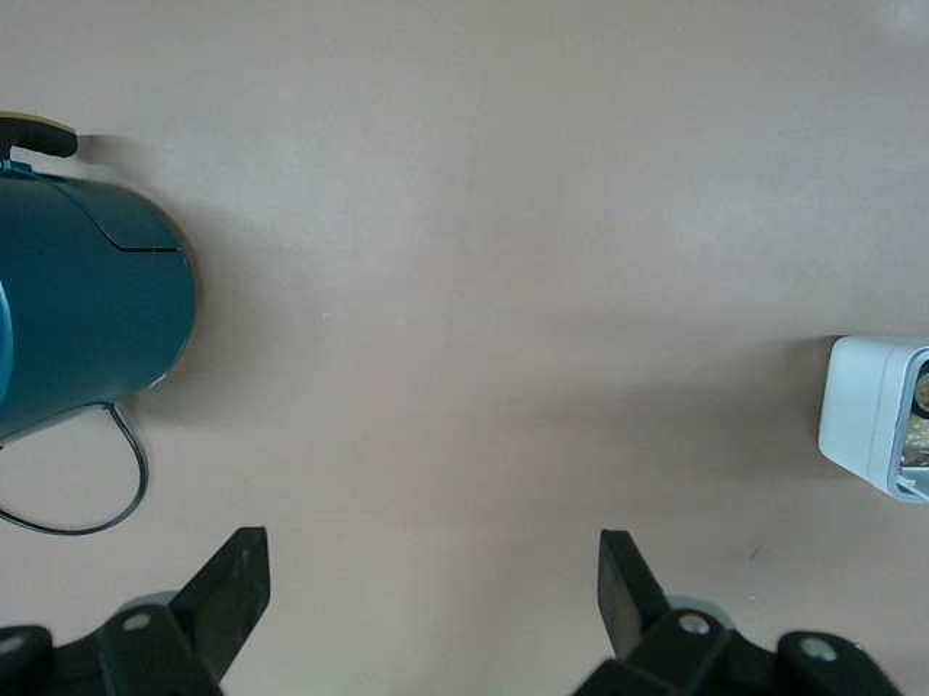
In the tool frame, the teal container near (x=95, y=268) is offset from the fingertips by 28.3 centimetres to the left, 10.5 centimetres up and 28.2 centimetres forward.
